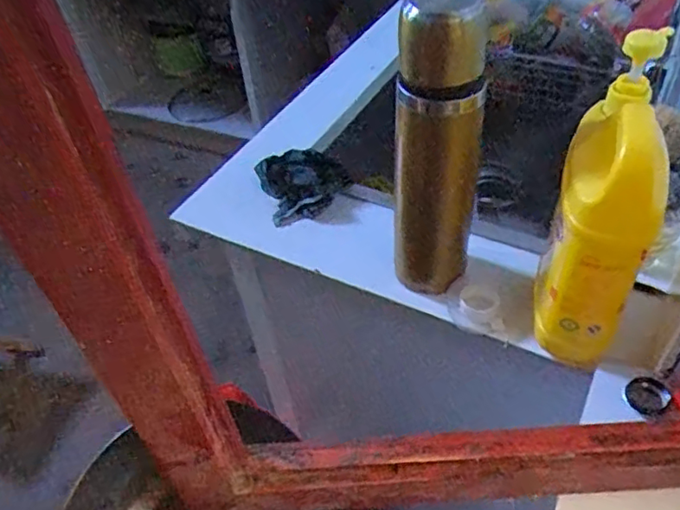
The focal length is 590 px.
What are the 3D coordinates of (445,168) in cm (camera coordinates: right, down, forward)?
(10.2, -8.4, 57.4)

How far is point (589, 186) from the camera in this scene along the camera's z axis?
44.6 cm

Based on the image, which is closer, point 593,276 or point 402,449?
point 402,449

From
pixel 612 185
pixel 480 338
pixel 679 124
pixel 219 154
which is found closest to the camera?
pixel 612 185

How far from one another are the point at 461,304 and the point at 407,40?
28.0 centimetres

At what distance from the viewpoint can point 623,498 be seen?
0.47 m

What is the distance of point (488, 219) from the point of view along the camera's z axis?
1115mm

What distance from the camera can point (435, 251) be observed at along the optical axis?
2.125 ft

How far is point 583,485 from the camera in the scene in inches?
16.99

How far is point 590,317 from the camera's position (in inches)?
20.18

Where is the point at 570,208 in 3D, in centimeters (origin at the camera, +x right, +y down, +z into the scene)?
(18.1, -3.6, 46.5)

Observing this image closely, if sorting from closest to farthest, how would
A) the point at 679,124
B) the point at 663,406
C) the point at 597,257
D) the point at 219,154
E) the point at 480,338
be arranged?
the point at 597,257 → the point at 663,406 → the point at 480,338 → the point at 679,124 → the point at 219,154

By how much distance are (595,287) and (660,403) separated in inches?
4.90

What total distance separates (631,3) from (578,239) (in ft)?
2.12

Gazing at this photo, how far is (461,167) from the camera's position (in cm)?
57.1

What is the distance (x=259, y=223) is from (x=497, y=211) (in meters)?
0.53

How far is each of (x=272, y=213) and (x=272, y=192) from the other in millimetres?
28

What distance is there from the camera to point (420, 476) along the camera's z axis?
42.3cm

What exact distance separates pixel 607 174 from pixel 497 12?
0.73 metres

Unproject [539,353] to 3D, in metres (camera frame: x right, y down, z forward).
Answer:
(0.200, 0.098, 0.593)

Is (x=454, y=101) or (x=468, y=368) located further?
(x=468, y=368)

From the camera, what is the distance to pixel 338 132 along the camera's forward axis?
2.878ft

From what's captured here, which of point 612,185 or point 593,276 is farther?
point 593,276
